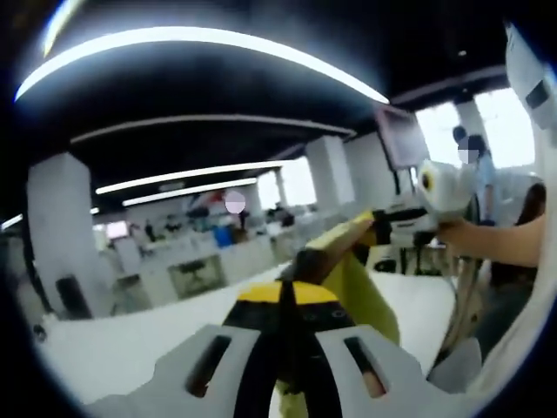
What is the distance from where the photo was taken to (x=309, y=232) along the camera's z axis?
2719 millimetres

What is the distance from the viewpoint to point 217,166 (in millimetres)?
5095

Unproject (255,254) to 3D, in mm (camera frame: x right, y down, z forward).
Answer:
(-440, 747, 2600)

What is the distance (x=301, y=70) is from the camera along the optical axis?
2248 millimetres

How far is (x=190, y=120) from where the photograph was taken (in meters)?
2.32

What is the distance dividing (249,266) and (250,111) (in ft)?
8.62

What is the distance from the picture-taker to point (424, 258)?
2018 mm

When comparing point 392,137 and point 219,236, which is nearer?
point 392,137

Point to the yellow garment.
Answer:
[365,296]

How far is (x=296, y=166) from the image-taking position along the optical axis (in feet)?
20.18

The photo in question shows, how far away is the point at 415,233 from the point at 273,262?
2.74 m

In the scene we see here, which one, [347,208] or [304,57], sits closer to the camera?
[304,57]

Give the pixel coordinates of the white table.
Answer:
(130,344)

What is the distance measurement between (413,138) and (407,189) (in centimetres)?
407.2

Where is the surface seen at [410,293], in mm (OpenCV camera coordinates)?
(527, 384, 582)

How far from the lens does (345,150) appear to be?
5308 millimetres

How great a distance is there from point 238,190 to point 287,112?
3200mm

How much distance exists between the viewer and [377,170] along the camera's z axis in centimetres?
463.6

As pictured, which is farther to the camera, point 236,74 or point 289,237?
point 289,237
